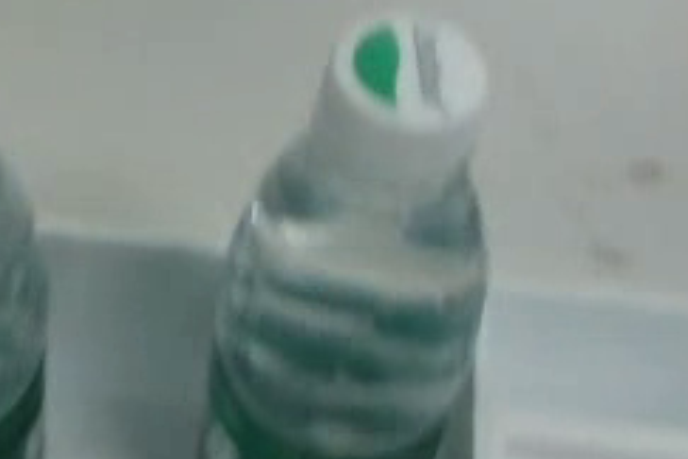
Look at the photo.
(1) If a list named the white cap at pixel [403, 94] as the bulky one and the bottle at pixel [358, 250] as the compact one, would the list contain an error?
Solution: yes
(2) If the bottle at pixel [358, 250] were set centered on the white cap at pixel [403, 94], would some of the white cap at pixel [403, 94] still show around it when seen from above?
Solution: no
